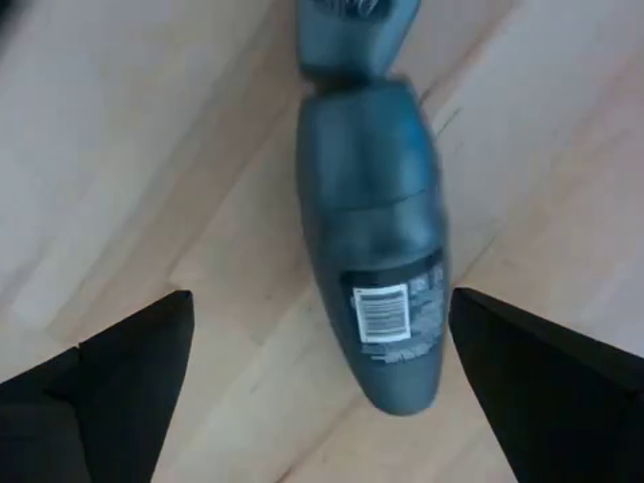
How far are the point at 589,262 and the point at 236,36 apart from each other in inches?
5.82

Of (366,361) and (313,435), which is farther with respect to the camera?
(313,435)

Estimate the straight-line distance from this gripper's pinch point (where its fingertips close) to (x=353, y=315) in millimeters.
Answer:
27

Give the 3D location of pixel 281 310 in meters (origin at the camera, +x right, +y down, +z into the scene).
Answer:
(-0.015, 0.025, 0.156)

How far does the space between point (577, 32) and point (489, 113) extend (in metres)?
0.04

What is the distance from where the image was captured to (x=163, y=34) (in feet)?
0.45

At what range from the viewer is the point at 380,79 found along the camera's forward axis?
134 mm

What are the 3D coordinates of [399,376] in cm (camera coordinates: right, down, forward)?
(2.4, 4.3, 14.1)

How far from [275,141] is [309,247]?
0.127 feet

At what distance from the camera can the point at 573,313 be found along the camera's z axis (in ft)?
0.55

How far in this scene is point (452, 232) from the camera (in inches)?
6.21

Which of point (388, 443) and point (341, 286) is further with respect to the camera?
point (388, 443)

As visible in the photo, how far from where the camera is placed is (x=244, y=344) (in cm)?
15.6

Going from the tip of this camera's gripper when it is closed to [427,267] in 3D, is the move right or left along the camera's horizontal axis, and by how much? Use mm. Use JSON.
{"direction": "right", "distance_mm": 29}

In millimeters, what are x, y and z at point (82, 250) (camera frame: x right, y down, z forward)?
(-84, 3, 147)

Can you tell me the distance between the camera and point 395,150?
0.12m

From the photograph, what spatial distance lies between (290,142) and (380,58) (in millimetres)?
39

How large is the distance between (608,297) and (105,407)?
0.17m

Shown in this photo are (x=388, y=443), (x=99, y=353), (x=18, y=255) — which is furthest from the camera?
(x=388, y=443)

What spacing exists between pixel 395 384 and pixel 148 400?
8.7 cm

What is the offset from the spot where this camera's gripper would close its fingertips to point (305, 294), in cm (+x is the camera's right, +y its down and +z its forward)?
(-0.9, 0.1, 4.7)

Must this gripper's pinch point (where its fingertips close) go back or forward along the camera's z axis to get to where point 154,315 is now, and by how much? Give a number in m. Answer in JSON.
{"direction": "back", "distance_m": 0.024}

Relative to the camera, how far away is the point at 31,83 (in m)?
0.14

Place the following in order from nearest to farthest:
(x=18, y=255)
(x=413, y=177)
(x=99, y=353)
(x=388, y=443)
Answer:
(x=99, y=353)
(x=413, y=177)
(x=18, y=255)
(x=388, y=443)

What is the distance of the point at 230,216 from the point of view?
148mm

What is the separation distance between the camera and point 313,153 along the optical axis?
12.6 centimetres
